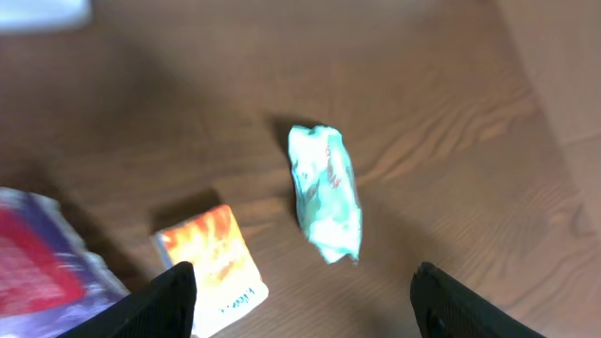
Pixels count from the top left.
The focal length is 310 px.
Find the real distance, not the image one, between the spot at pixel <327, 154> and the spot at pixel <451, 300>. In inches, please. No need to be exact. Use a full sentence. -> The estimated distance from the spot at pixel <451, 300> to the spot at pixel <327, 154> is 8 in.
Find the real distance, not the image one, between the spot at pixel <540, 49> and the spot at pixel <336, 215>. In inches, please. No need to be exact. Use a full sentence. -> The estimated distance from the spot at pixel <336, 215> to the spot at pixel <540, 49> is 26 in.
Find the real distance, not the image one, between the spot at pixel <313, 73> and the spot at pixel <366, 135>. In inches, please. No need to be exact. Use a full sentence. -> The estimated distance from the spot at pixel <366, 135> to the spot at pixel <313, 73> is 4 in.
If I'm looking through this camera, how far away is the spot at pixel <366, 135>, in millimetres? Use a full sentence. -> From the lens, the spot at pixel <366, 135> is about 352 mm away.
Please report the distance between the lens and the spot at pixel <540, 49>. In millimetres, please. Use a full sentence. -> The estimated depth of the spot at pixel <540, 49> from the camera is 619 mm.
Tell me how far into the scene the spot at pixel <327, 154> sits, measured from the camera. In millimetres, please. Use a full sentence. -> The camera sees the spot at pixel <327, 154> at a depth of 263 mm.
